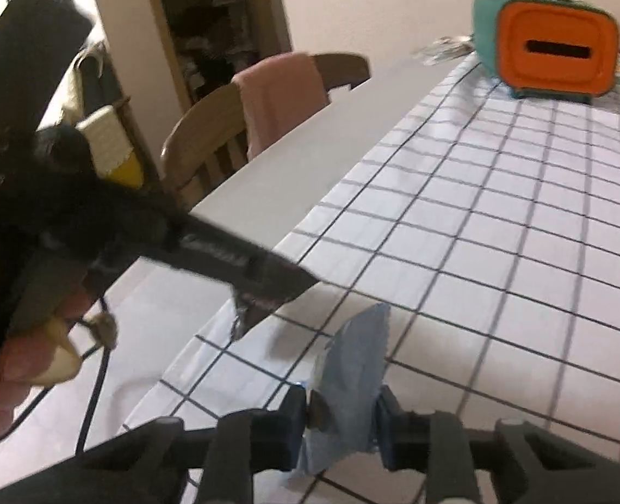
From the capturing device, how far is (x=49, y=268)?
126 millimetres

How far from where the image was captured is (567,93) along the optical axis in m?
0.44

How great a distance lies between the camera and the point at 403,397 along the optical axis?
20.0 centimetres

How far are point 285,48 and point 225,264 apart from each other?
2.73 m

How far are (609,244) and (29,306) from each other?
1.191ft

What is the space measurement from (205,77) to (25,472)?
347.9 cm

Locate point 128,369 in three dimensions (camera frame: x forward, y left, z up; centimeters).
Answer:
(25.1, 12.7, -7.7)

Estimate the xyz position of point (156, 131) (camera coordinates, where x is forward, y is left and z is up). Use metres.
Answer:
(1.929, 0.795, 0.633)

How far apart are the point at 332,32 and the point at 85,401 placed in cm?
109.4

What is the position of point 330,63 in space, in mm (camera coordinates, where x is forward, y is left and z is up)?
(690, -32, 348)

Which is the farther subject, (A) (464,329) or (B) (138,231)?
(A) (464,329)

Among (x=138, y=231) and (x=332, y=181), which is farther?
(x=332, y=181)

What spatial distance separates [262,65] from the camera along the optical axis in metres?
0.63

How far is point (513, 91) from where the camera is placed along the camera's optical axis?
473mm

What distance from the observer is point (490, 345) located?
0.696 ft

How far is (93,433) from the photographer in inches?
8.47

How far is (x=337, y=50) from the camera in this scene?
3.473 feet

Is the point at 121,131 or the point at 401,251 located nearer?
the point at 401,251

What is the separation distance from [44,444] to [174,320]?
0.14 metres

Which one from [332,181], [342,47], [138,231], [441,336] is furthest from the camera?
[342,47]

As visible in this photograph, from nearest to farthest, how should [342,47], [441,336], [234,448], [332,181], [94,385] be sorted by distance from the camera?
[234,448] → [441,336] → [94,385] → [332,181] → [342,47]

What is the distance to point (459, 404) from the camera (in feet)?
0.62

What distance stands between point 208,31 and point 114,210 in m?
3.44
